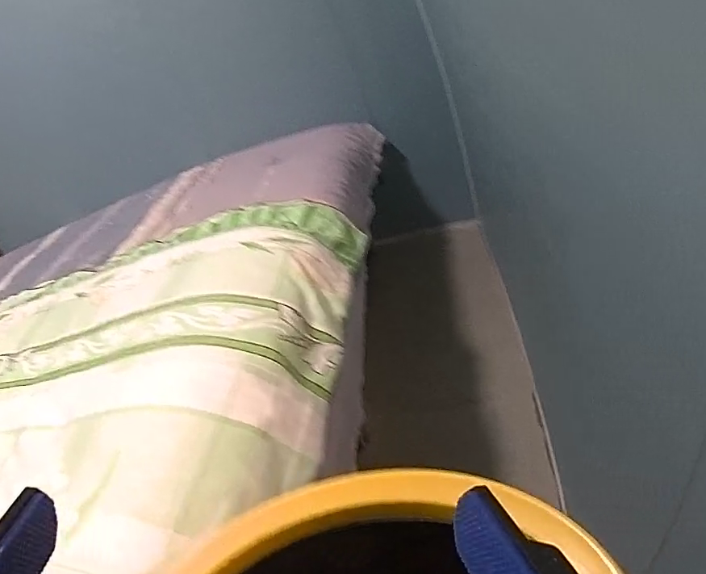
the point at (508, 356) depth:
1.12m
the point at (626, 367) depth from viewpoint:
0.41m
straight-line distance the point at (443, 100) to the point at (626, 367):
1.33m
